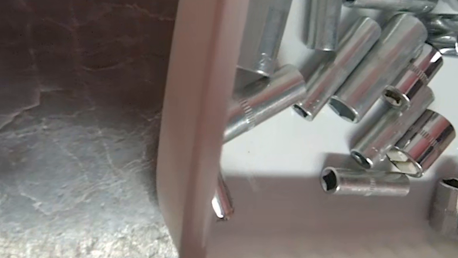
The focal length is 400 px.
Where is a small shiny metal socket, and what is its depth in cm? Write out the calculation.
Pixel: (362, 35)
Edge pixels: (298, 114), (374, 20)
Span in pixels = √((374 − 298)² + (114 − 20)²) = 121 px
Actual span ≈ 5.0 cm
Distance = focal length × actual span / span in pixels = 400 × 5.0 / 121 = 16.5 cm
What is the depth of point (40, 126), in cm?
13.4
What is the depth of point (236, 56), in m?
0.084
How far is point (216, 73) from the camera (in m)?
0.084
